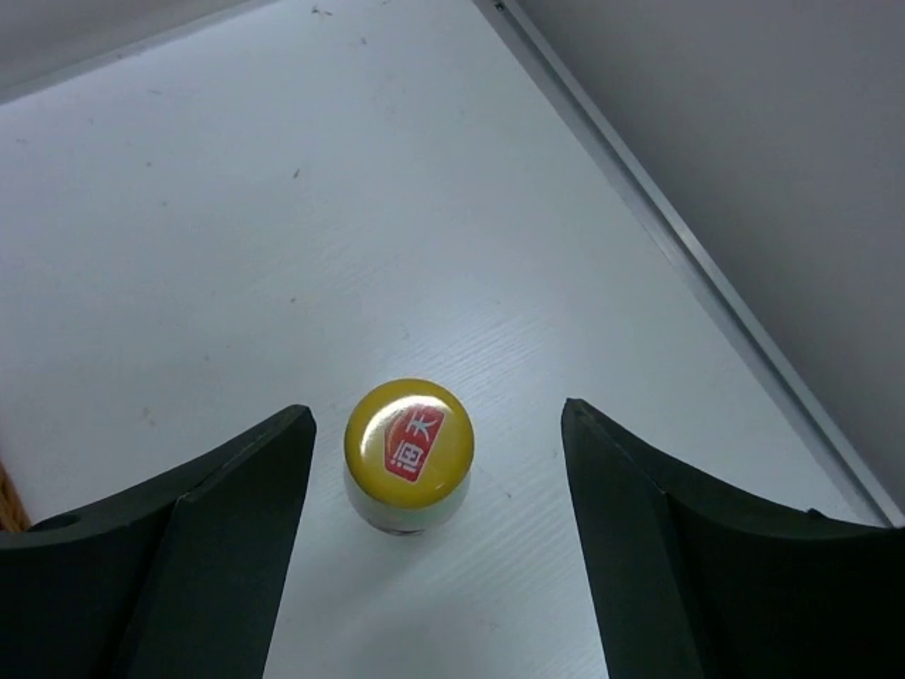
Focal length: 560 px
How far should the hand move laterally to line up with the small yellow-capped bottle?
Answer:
6 mm to the left.
